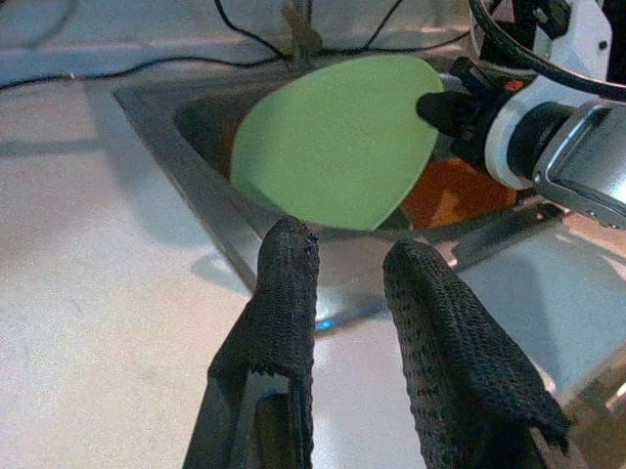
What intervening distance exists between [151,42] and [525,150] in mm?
471

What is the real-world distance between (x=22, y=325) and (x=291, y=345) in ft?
0.578

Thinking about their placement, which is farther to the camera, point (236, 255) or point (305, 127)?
point (305, 127)

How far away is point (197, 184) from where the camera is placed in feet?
0.931

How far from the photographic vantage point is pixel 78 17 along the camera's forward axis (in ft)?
1.465

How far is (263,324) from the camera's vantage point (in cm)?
6.5

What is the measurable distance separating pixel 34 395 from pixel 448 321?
6.50 inches

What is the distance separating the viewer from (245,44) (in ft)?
1.824

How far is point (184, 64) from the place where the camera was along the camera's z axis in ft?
1.709

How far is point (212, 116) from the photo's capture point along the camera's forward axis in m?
0.474

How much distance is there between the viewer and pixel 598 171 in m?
0.199

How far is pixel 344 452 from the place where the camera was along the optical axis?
0.477 ft

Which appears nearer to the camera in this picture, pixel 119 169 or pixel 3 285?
pixel 3 285

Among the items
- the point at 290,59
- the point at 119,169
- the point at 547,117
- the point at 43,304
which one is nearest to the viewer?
the point at 43,304

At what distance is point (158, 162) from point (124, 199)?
5.7cm

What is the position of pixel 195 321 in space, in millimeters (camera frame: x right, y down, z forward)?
(-57, 38, 187)

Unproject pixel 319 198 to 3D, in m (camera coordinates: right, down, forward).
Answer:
(0.003, -0.032, 0.310)

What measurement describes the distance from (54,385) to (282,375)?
0.476 feet

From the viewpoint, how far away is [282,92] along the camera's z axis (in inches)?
13.44

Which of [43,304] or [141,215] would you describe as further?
[141,215]

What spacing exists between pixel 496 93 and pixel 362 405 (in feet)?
0.699

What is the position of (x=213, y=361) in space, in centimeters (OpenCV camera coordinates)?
(-1.7, 2.0, 6.5)

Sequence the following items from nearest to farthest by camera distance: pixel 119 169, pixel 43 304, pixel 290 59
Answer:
pixel 43 304 < pixel 119 169 < pixel 290 59
